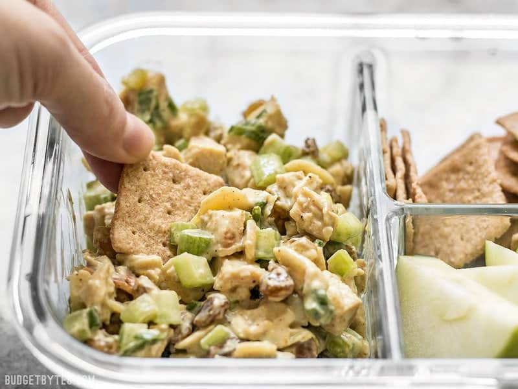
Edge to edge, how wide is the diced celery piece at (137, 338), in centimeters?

0.9 cm

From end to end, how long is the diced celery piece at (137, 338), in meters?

0.016 m

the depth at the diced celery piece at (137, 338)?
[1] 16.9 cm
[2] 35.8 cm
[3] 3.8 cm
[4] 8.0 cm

[2] 35.8 cm

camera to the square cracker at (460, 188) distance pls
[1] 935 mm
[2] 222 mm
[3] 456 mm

[3] 456 mm

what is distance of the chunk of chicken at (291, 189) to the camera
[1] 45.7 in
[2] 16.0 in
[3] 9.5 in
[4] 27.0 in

[2] 16.0 in

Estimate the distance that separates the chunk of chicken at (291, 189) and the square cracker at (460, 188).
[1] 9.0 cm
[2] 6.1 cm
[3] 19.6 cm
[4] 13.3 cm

[1] 9.0 cm

